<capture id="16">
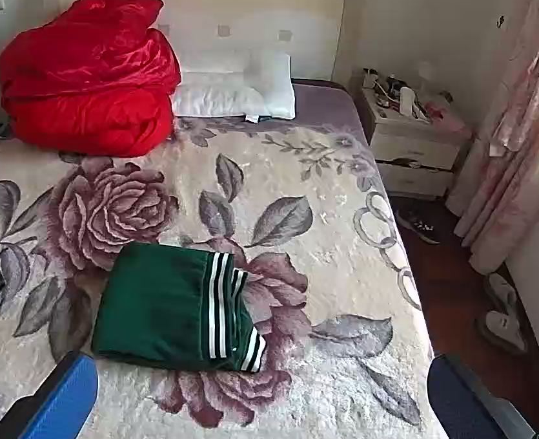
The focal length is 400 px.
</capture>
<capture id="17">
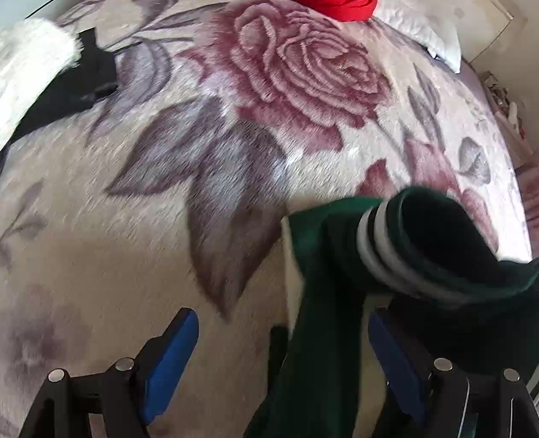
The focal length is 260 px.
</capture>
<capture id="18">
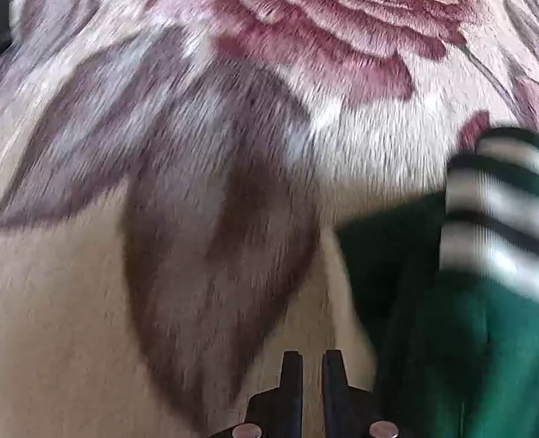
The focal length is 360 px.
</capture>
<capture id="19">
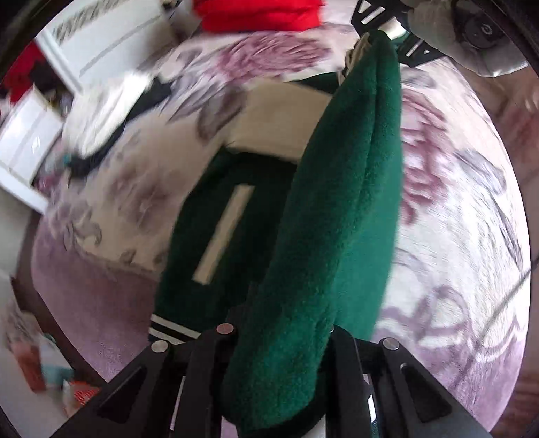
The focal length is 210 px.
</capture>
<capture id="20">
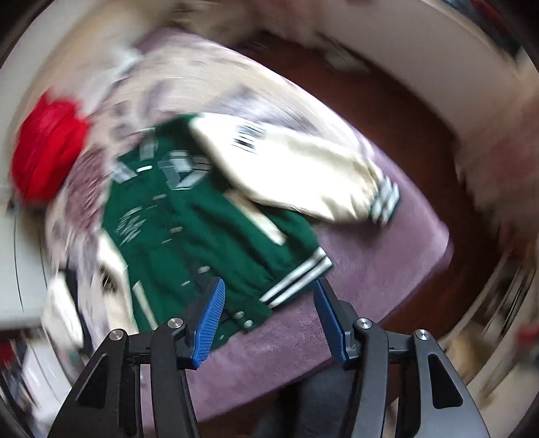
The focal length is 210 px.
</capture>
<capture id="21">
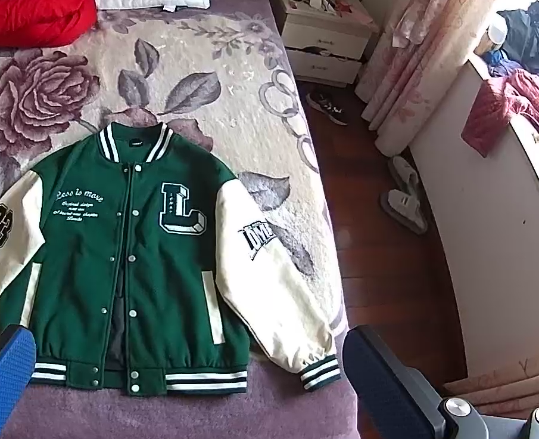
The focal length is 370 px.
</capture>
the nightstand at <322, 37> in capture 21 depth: 1.70 meters
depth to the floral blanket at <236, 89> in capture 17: 0.35 meters
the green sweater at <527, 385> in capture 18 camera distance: 0.10 meters
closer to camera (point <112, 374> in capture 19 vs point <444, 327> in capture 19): point <444, 327> in capture 19
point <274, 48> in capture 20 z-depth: 1.26 meters
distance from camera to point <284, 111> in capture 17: 0.35 meters
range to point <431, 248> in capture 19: 0.24 meters
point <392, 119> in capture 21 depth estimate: 1.82 meters
